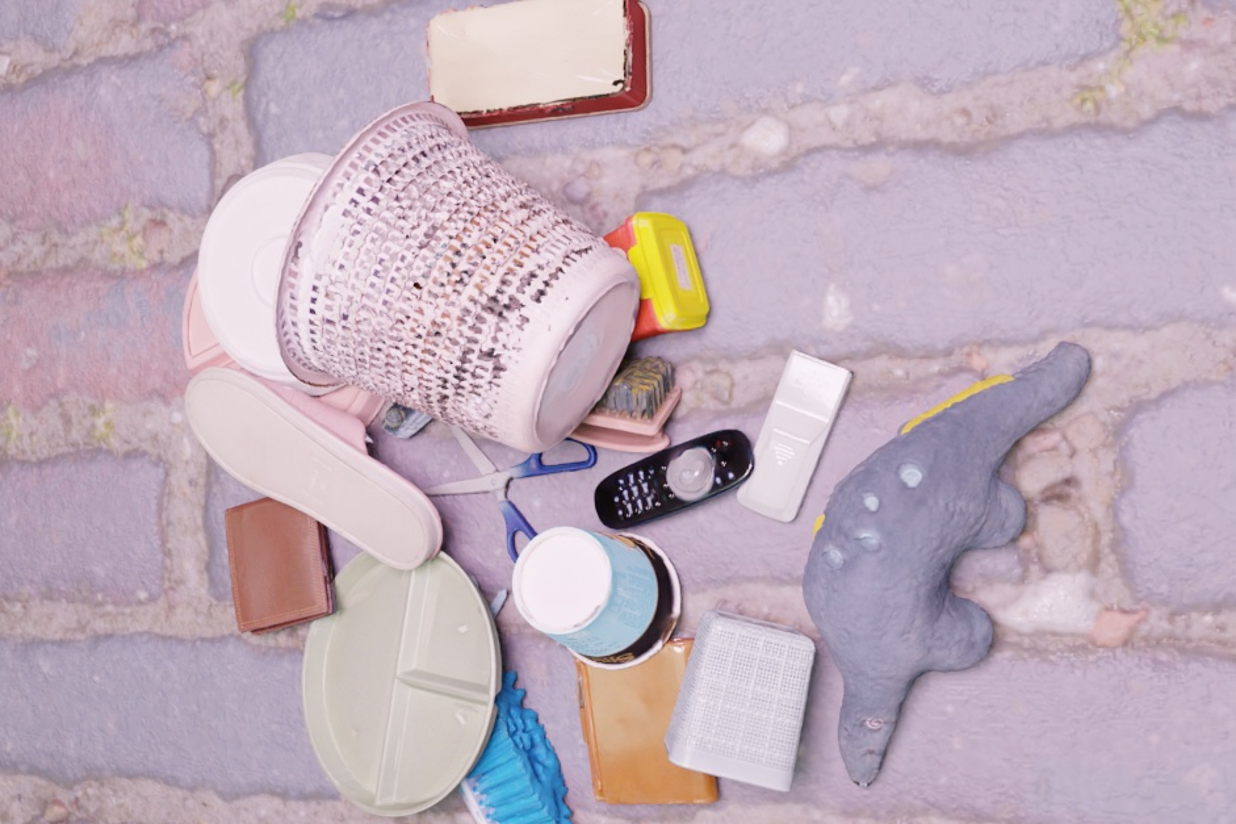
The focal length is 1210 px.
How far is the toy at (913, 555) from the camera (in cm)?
85.8
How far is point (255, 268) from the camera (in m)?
1.002
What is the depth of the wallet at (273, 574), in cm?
108.8
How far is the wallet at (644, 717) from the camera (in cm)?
97.2
